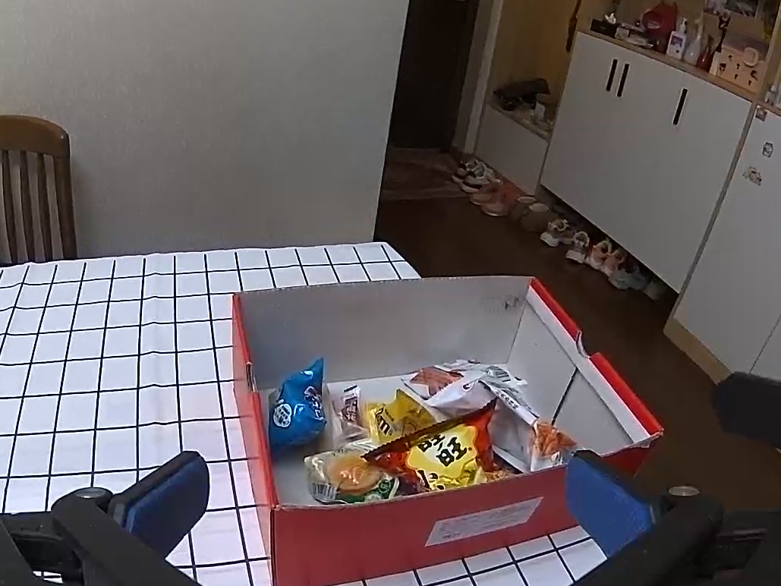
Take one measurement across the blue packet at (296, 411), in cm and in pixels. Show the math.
Actual size ≈ 6.3 cm
Edge pixels: (295, 372), (298, 449)
Apparent size = √((298 - 295)² + (449 - 372)²) = 77 px
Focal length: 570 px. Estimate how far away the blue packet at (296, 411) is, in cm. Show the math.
Distance = focal length · actual size / apparent size = 570 · 6.3 / 77 = 46.6 cm
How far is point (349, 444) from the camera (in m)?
0.436
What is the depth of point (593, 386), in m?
0.455
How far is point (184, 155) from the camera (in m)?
1.256
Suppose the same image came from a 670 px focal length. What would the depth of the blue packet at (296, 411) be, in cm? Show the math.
Distance = focal length · actual size / apparent size = 670 · 6.3 / 77 = 54.8 cm
